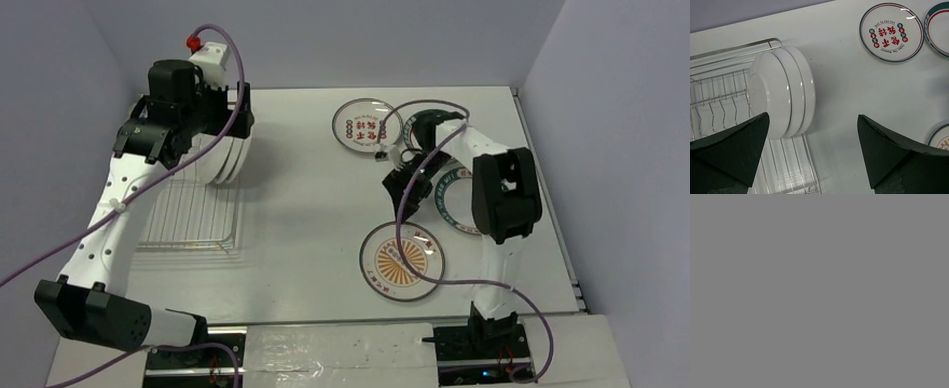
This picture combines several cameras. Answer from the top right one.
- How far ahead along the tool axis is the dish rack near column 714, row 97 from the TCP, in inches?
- 8.0 inches.
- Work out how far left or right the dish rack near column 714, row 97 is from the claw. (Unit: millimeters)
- Left 297 millimeters.
